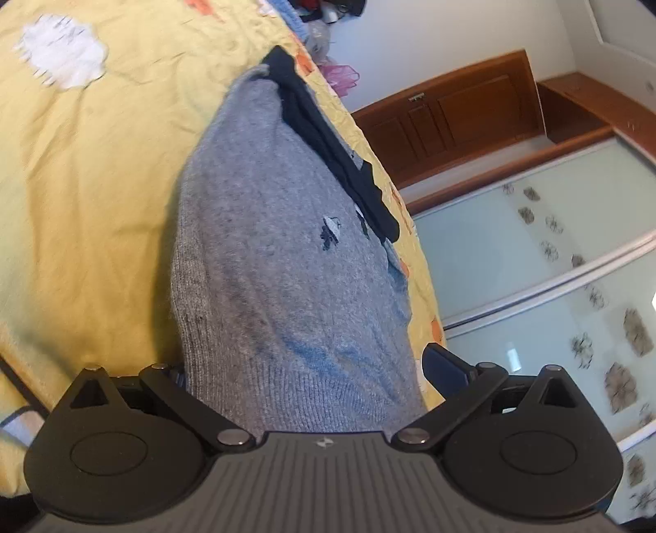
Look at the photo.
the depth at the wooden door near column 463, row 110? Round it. 221cm
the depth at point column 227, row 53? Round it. 24cm
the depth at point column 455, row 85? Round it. 204cm
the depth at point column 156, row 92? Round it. 14cm
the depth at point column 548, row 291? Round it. 101cm
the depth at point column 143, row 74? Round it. 13cm
